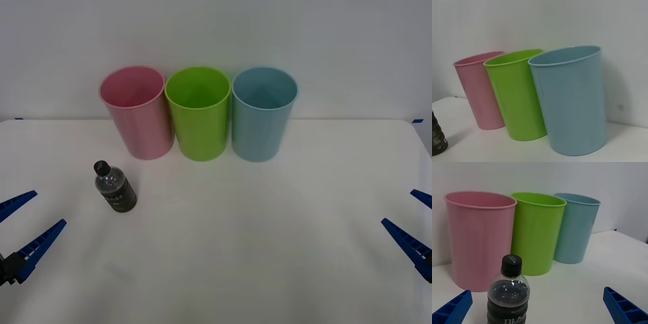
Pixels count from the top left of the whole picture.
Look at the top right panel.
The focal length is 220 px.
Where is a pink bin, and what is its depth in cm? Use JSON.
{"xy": [479, 91], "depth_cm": 65.2}
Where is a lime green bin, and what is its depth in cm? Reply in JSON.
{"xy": [517, 95], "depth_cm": 55.0}
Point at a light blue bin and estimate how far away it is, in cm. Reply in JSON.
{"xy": [573, 100], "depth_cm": 44.5}
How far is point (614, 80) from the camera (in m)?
0.56
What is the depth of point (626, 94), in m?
0.56
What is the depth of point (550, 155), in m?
0.53
